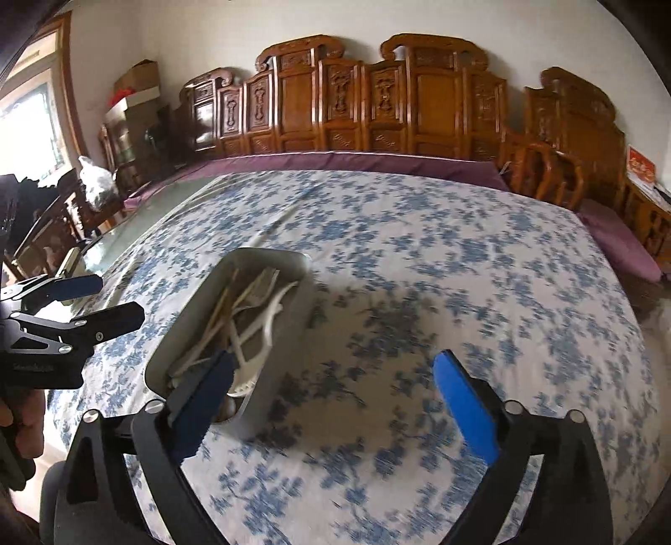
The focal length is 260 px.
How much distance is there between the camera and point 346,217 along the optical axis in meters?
0.447

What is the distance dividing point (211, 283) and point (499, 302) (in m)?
0.357

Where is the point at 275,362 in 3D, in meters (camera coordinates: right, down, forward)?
(-0.051, 0.069, 0.215)

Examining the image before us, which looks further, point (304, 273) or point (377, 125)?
point (377, 125)

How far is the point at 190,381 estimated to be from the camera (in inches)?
3.26

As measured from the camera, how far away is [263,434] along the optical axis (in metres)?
0.198

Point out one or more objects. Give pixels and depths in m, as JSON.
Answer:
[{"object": "tray", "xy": [201, 302], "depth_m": 0.271}]

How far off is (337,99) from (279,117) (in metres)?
0.342

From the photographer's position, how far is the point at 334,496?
0.507 ft

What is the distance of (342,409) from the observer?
213mm

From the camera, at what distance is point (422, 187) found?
525 mm

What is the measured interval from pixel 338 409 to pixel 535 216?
54.8 cm

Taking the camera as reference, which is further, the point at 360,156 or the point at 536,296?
the point at 360,156

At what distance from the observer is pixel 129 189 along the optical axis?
3.986ft

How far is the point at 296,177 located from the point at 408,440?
2.043 feet

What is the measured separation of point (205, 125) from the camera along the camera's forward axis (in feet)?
4.385

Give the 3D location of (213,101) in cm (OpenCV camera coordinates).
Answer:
(-77.1, -116.5, 121.6)

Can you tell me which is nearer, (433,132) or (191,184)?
(191,184)
